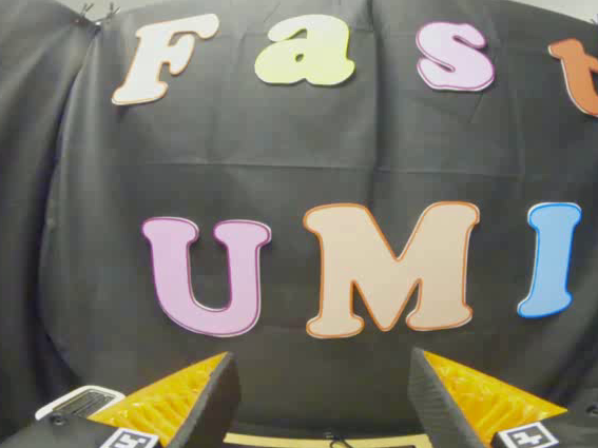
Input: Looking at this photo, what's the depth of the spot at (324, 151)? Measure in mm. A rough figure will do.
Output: ~675 millimetres.
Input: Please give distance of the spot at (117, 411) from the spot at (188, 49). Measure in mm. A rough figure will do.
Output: ~893 millimetres.
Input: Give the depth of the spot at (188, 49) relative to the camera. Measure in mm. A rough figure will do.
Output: ~733 millimetres.
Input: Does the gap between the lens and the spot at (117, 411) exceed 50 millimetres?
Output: Yes.
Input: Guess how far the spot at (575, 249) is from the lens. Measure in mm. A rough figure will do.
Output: ~609 millimetres.
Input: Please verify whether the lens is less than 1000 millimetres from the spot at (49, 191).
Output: Yes.
